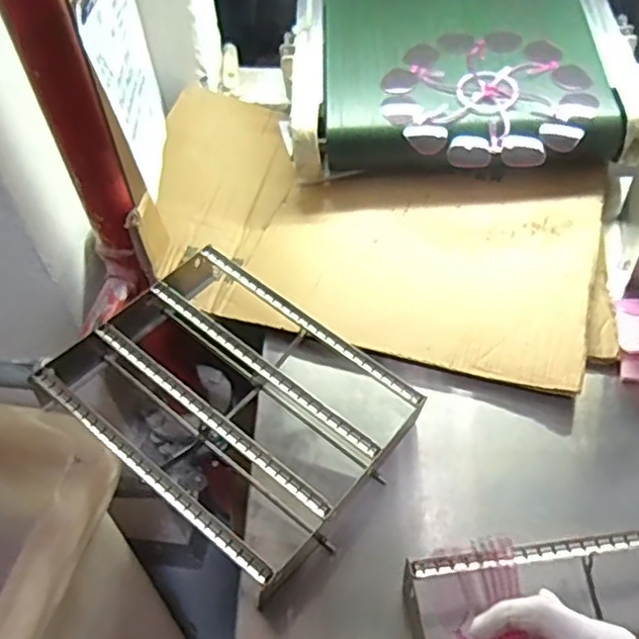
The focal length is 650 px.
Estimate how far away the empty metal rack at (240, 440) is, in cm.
67.3
